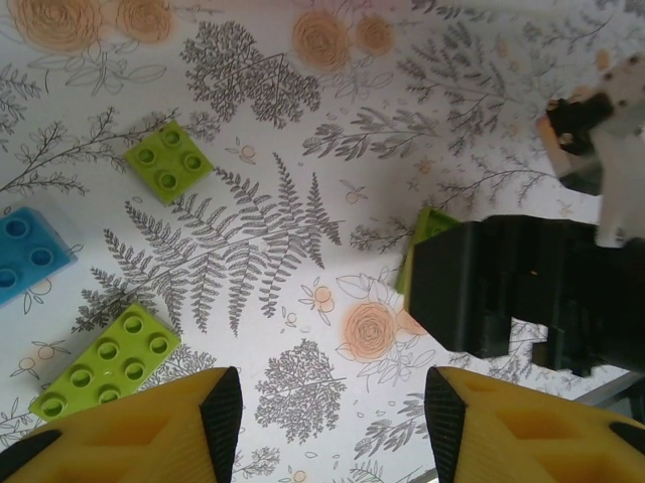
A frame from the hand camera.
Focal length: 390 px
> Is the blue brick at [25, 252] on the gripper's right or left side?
left
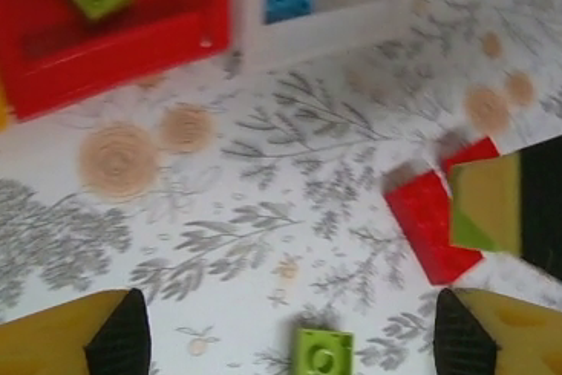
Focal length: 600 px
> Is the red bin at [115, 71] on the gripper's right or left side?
left
